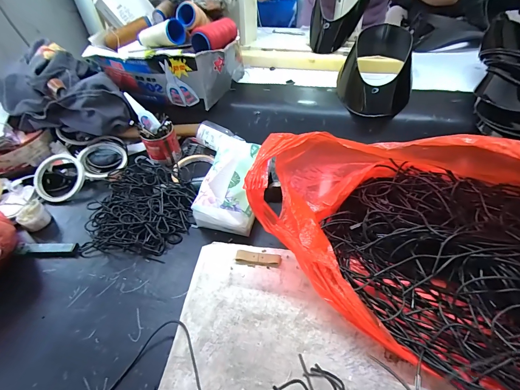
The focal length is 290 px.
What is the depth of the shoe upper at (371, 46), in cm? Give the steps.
Edge pixels: (374, 25), (374, 117)
True size ≈ 18.8 cm
Size in the image = 117 − 25 = 92 px
Depth = focal length × true size ÷ size in the image = 290 × 18.8 ÷ 92 = 59.3 cm
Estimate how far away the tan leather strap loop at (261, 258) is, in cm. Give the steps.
Edge pixels: (235, 255), (281, 261)
True size ≈ 6.4 cm
Size in the image = √((281 − 235)² + (261 − 255)²) = 46 px
Depth = focal length × true size ÷ size in the image = 290 × 6.4 ÷ 46 = 40.3 cm
